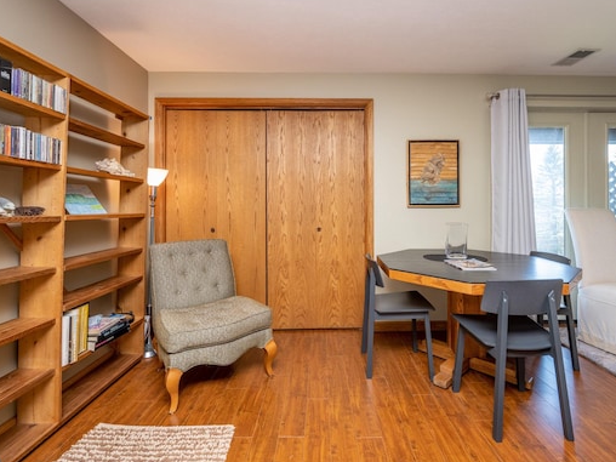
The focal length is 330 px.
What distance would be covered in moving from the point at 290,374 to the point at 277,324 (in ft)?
2.94

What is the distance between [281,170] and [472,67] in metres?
1.97

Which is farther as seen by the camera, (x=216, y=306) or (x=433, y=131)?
(x=433, y=131)

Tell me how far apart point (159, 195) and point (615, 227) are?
13.4 ft

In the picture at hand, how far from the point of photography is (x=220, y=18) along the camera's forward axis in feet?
7.21

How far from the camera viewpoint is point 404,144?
3.16 meters

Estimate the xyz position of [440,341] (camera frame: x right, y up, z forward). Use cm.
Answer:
(112, -93, 280)

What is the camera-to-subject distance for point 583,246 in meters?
2.79

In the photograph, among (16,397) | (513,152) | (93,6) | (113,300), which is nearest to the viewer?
(16,397)

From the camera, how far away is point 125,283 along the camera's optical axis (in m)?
2.29

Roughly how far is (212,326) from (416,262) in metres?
1.46

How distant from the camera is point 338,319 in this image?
3227 mm

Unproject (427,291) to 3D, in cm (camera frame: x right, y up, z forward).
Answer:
(117, -59, 324)

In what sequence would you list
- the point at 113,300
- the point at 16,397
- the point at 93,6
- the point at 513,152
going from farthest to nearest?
1. the point at 513,152
2. the point at 113,300
3. the point at 93,6
4. the point at 16,397

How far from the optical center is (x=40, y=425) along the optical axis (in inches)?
66.9

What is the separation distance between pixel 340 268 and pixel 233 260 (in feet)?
3.41

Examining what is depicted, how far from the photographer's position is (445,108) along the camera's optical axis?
3168 millimetres

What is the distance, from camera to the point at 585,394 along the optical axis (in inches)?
80.8

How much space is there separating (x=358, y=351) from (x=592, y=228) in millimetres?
2268

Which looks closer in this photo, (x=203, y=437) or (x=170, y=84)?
(x=203, y=437)

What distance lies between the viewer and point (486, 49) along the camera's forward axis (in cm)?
265

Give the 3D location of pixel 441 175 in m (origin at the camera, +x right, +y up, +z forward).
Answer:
(1.27, 0.53, 3.15)
